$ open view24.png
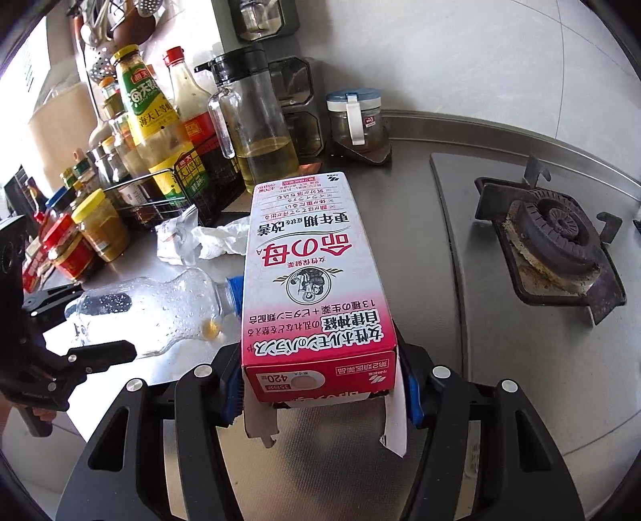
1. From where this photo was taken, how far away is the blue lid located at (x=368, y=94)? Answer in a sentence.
Seen from the camera, the blue lid located at (x=368, y=94) lies at a depth of 0.293 metres.
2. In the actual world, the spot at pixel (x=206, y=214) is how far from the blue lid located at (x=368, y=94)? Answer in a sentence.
The spot at pixel (x=206, y=214) and the blue lid located at (x=368, y=94) are 0.286 metres apart.
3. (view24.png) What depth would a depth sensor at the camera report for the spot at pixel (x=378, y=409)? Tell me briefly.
The spot at pixel (x=378, y=409) sits 0.134 metres from the camera.
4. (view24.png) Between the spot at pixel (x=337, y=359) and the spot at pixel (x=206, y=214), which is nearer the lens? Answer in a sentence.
Of the spot at pixel (x=337, y=359) and the spot at pixel (x=206, y=214), the one nearer the lens is the spot at pixel (x=337, y=359).
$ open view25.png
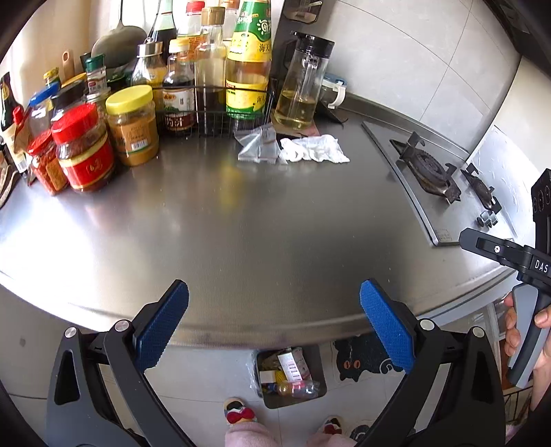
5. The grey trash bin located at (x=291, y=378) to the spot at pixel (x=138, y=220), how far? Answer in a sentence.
The grey trash bin located at (x=291, y=378) and the spot at pixel (x=138, y=220) sit about 0.658 metres from each other.
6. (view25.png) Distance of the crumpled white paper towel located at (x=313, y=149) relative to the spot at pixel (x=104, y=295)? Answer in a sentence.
The estimated distance from the crumpled white paper towel located at (x=313, y=149) to the spot at pixel (x=104, y=295) is 0.366 metres.
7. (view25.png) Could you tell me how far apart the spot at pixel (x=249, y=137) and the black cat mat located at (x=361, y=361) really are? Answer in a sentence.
distance from the spot at pixel (x=249, y=137) to the black cat mat located at (x=361, y=361) is roughly 1.144 metres
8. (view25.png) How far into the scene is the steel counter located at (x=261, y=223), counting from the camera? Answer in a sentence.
The image puts the steel counter located at (x=261, y=223) at a depth of 0.251 metres.
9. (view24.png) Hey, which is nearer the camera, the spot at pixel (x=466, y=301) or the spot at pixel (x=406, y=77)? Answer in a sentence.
The spot at pixel (x=466, y=301) and the spot at pixel (x=406, y=77) differ in depth, and the closer of them is the spot at pixel (x=466, y=301).
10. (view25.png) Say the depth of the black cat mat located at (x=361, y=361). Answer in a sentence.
By my estimate, the black cat mat located at (x=361, y=361) is 0.868 metres from the camera.
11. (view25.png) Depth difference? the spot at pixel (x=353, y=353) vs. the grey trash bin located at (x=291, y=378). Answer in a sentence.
From the viewpoint, the spot at pixel (x=353, y=353) is farther than the grey trash bin located at (x=291, y=378) by approximately 0.336 metres.
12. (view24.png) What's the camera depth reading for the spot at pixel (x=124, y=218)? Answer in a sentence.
Along the camera's viewing axis, the spot at pixel (x=124, y=218) is 0.332 metres out.
